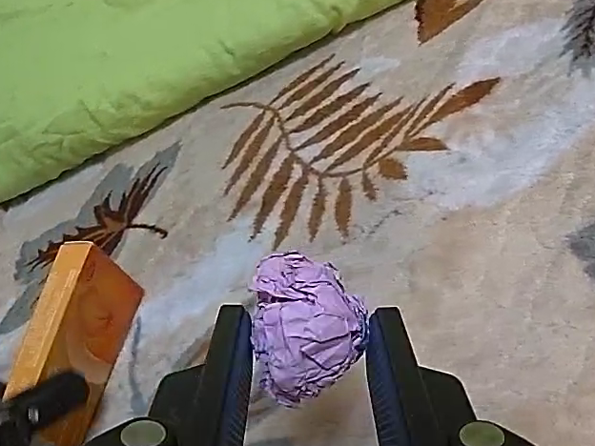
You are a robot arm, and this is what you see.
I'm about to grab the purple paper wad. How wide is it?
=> 0.9 inches.
